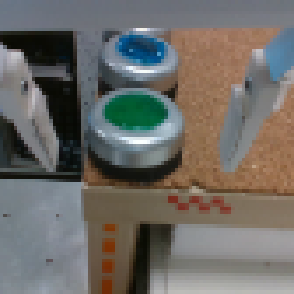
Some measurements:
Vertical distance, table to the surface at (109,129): 3.6 cm
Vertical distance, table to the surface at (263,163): 0.0 cm
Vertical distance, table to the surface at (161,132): 3.6 cm
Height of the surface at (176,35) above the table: 0.0 cm
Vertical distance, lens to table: 19.3 cm
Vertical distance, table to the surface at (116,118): 3.8 cm
